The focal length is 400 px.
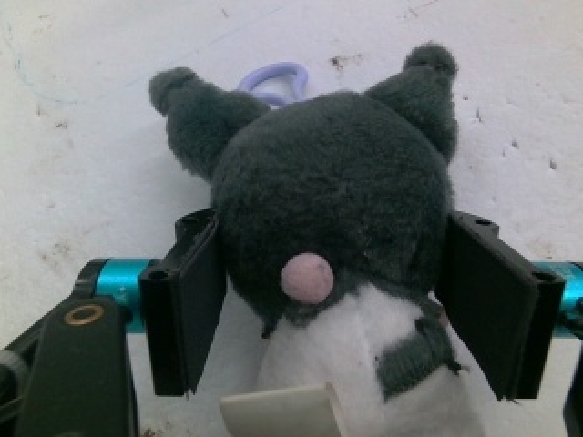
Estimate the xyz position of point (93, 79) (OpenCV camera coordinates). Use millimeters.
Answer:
(-84, -59, 168)

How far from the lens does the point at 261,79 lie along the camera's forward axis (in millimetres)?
160

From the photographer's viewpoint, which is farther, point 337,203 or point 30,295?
point 30,295

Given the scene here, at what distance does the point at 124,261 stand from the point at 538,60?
0.537ft

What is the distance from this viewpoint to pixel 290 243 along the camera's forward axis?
7.7 centimetres

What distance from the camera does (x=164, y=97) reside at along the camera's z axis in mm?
101

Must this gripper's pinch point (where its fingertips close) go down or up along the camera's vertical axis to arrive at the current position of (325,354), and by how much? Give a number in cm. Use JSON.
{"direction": "down", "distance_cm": 1.7}

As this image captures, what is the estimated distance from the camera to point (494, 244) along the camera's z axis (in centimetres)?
7.7

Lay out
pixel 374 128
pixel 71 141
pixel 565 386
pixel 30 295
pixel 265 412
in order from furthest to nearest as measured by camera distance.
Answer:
pixel 71 141 > pixel 30 295 > pixel 565 386 > pixel 374 128 > pixel 265 412

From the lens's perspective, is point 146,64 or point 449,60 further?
point 146,64

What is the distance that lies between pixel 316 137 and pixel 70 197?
0.111 metres

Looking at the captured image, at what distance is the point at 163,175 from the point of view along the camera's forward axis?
0.485 feet

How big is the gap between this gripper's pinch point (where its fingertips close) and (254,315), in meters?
0.035

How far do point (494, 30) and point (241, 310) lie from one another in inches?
5.85

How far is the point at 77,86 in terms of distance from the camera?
167 mm

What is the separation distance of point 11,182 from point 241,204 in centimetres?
12.2

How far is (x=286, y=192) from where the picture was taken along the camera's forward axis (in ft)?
0.253

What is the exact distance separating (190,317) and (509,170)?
0.391 ft

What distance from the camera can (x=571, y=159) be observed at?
13.6 cm

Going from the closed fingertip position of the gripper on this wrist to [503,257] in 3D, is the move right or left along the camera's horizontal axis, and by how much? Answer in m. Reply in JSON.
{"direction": "right", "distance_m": 0.029}

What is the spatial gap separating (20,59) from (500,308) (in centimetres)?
20.9

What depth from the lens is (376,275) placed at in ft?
0.251

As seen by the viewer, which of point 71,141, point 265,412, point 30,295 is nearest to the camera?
point 265,412

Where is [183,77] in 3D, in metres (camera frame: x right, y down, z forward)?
(-0.028, -0.036, 0.101)

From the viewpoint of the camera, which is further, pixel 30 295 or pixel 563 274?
pixel 30 295

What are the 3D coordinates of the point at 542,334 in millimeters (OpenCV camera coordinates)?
(43, 20, 68)

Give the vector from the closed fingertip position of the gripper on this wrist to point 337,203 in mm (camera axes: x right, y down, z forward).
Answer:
(-1, -10, -37)
